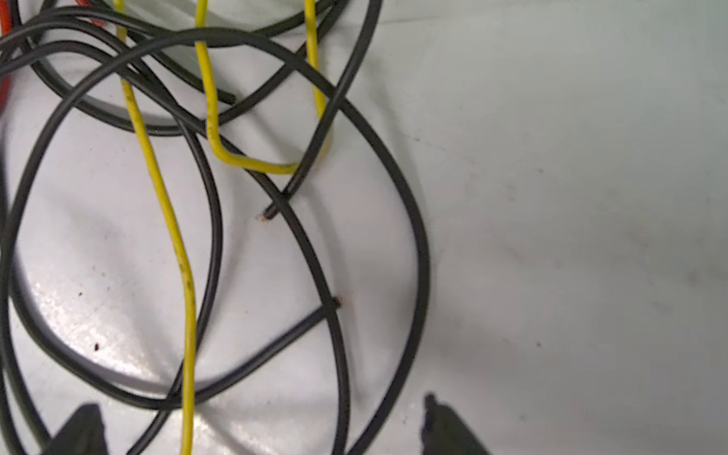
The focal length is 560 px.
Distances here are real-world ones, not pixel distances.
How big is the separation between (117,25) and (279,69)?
0.161 feet

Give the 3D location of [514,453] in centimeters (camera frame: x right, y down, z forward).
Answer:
(3.5, 5.1, 16.0)

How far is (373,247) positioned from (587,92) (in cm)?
6.6

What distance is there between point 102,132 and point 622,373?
151 millimetres

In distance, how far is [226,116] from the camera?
0.496 ft

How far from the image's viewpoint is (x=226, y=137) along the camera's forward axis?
152 mm

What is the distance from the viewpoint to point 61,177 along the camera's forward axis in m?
0.156

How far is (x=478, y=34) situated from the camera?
14.9 centimetres

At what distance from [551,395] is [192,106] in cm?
11.8

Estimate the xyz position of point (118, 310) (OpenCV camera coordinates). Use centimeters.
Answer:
(-7.3, 2.3, 16.0)

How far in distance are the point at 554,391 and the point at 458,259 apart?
37 mm

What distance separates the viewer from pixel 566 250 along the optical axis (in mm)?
154

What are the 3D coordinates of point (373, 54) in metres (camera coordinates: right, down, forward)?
(0.002, -0.045, 0.150)

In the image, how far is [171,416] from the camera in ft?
0.532

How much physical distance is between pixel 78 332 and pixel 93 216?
0.033 meters

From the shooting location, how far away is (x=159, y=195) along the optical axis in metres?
0.149

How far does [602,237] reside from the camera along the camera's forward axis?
153 mm

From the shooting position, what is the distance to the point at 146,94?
0.457 ft
